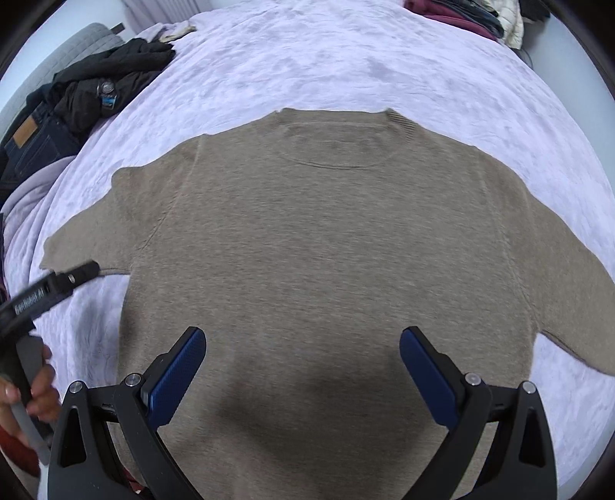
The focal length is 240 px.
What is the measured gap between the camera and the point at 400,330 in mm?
156

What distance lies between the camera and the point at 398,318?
160 mm

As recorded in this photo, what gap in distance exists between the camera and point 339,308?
0.560ft

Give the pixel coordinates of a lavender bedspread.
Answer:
(346, 57)

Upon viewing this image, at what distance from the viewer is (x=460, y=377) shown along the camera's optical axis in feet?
0.21

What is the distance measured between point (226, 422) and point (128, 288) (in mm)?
179

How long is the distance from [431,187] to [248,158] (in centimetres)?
19.1

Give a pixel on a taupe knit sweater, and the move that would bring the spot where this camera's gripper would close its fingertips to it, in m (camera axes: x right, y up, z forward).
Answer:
(326, 250), offset (0.019, 0.046, 0.060)

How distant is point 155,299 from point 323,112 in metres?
0.28

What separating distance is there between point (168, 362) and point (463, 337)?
0.627 ft

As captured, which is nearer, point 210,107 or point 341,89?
point 341,89

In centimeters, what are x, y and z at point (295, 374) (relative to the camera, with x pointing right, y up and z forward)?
(-0.4, -8.0, 15.7)

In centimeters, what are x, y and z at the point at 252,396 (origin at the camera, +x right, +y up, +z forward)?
(-3.7, -10.1, 15.5)

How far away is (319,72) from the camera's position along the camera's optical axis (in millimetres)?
263

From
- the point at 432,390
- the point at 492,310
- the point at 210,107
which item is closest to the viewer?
the point at 432,390

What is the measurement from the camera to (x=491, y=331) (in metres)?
0.14

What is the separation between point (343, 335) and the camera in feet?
0.53

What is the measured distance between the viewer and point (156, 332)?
192mm

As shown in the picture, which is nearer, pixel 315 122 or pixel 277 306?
pixel 277 306
